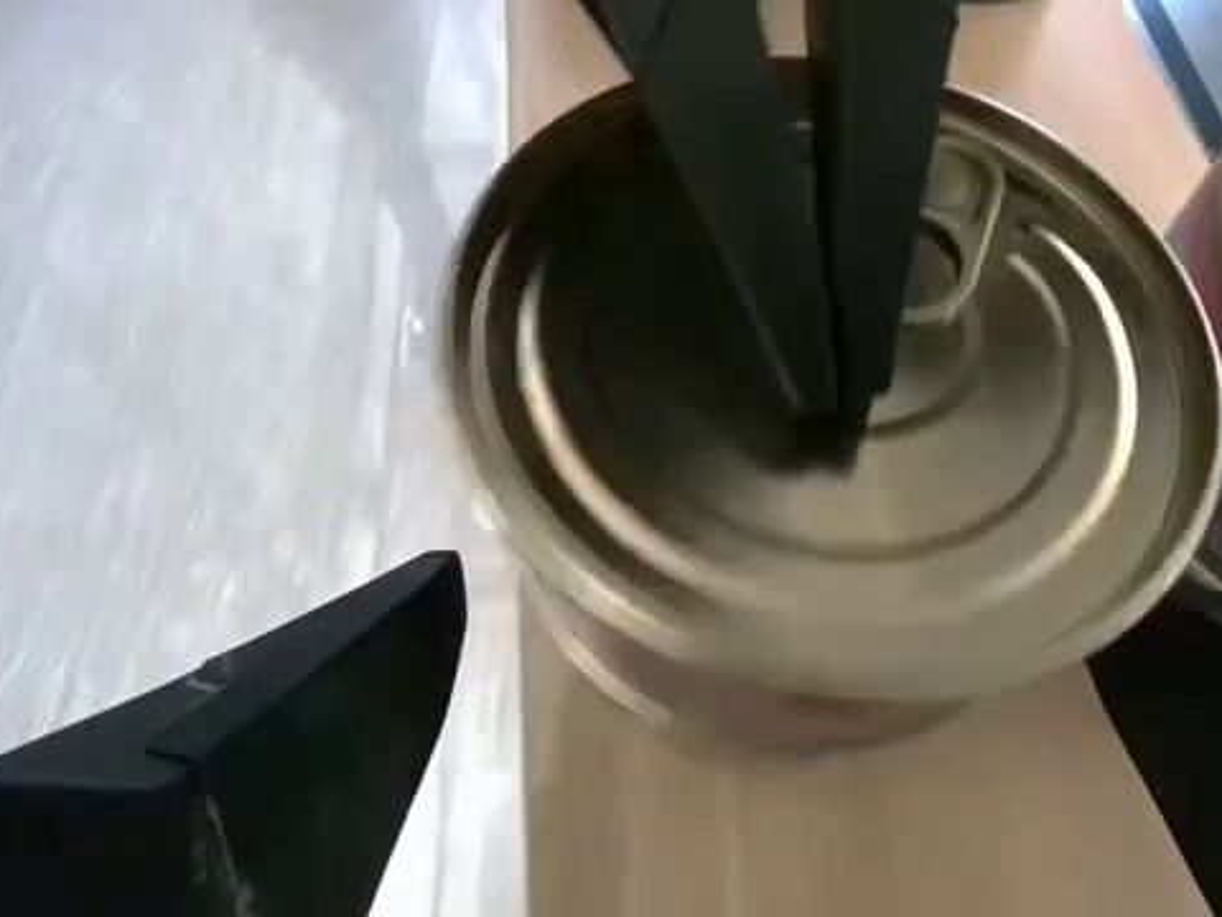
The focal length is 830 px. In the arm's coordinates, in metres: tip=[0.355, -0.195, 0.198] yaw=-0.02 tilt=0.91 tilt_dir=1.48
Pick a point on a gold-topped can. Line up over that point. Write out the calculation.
Gold-topped can: at (920, 548)
Going straight down, the gripper lands at: (793, 599)
Gap right in the image ~ 0.007 m
Gap up in the image ~ -0.006 m (as if seen from straight overhead; perspective puts the point's pixel above the landing spot)
Image right, in the arm's axes = (cos(yaw), sin(yaw)) = (cos(-0.02), sin(-0.02)) = (1.000, -0.020)
Image up, in the arm's axes = (-sin(yaw), cos(yaw)) = (0.020, 1.000)
Move = gap right * image right + gap up * image up = 0.007 * (1.000, -0.020) + (-0.006) * (0.020, 1.000) = (0.007, -0.006) m
Target = tip + move = (0.355, -0.195) + (0.007, -0.006) = (0.362, -0.201) m
Length of the move = sqrt(0.007**2 + (-0.006)**2) = 0.009 m
Already lined up (within 0.02 m)? 0.009 < 0.02, so yes
